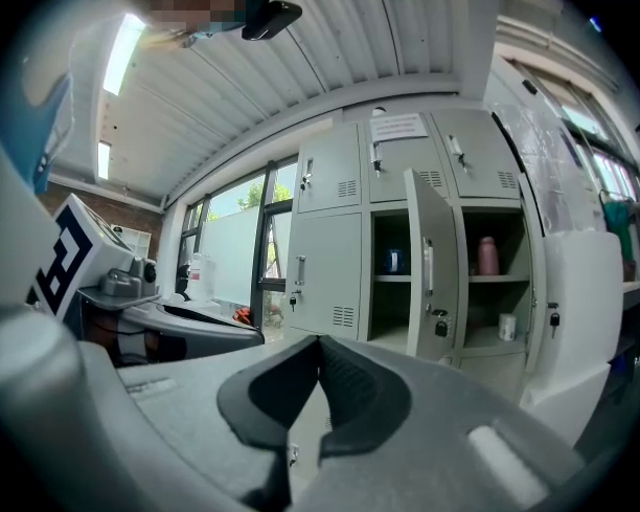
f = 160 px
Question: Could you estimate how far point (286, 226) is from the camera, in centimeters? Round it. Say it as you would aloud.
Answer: One hundred sixty-five centimetres.

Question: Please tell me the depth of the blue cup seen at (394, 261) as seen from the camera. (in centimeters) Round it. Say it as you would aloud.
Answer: Forty-nine centimetres.

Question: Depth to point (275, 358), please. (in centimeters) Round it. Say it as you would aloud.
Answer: Seven centimetres.

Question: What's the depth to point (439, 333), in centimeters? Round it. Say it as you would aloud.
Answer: Twenty-two centimetres.

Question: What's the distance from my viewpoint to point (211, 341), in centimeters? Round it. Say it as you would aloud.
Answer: Eight centimetres.

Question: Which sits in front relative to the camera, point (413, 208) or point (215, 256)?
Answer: Point (413, 208).

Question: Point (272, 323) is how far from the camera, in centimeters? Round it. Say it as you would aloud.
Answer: One hundred fifty-nine centimetres.

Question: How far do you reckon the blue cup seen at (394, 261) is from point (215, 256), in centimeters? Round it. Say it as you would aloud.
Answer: Two hundred forty-four centimetres.

